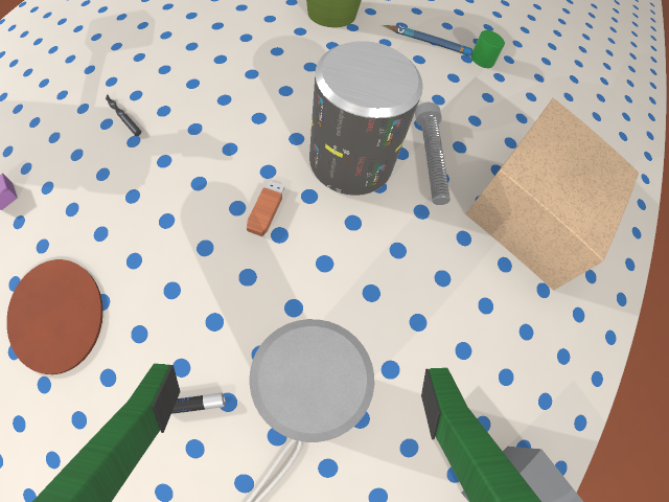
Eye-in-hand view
The estimated distance from the box at (557, 198) to the coaster at (54, 317) is 0.40 metres.
Between the box at (557, 198) and the plug at (264, 208), the more distant from the lens is the plug.
The z-distance from the camera to the bolt at (434, 151) is 0.36 metres.
By my estimate, the coaster at (54, 317) is 0.29 metres from the camera.
As the crow flies, the battery at (199, 403) to the plug at (264, 208) is 0.16 metres.
Measured in 3D, the distance from the bolt at (434, 151) to the surface at (112, 386) is 0.33 metres.
From the camera's viewpoint, the farther of the surface at (112, 386) and the can at (312, 381) is the surface at (112, 386).
